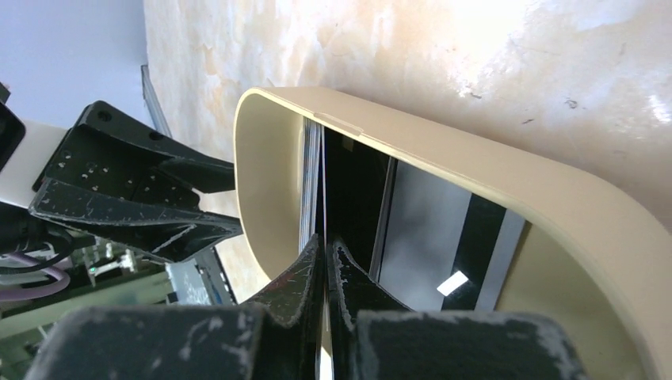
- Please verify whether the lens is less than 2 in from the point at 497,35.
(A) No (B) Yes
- A
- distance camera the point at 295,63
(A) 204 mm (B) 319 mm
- A
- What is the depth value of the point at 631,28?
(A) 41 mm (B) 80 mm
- B
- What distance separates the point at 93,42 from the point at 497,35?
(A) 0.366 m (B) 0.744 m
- B
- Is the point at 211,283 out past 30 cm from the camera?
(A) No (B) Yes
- B
